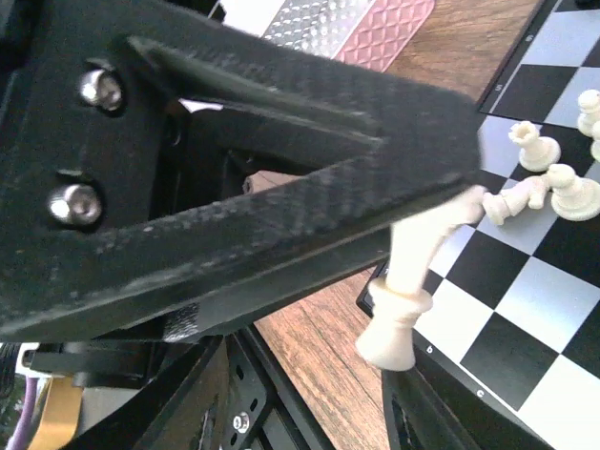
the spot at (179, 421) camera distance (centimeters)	6
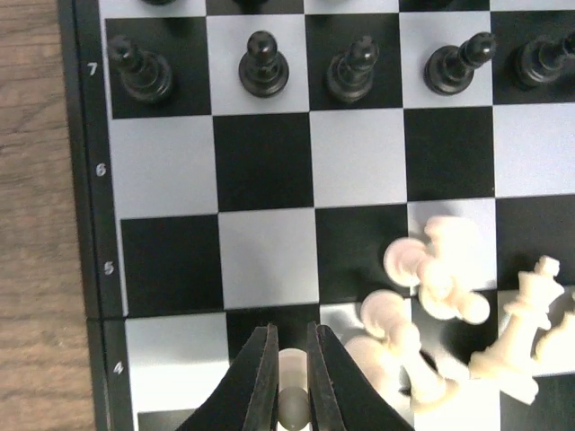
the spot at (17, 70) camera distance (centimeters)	12
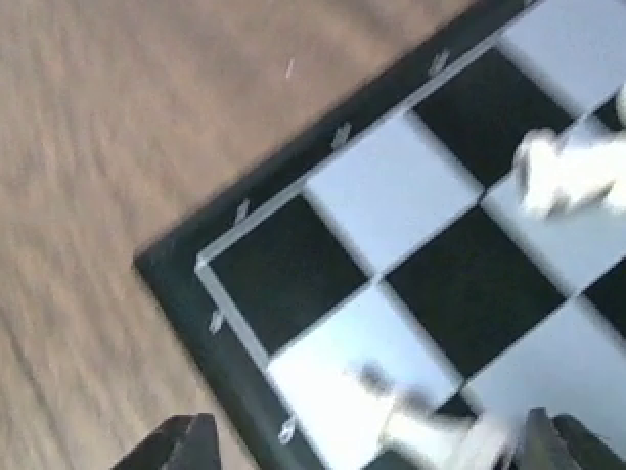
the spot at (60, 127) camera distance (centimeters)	25
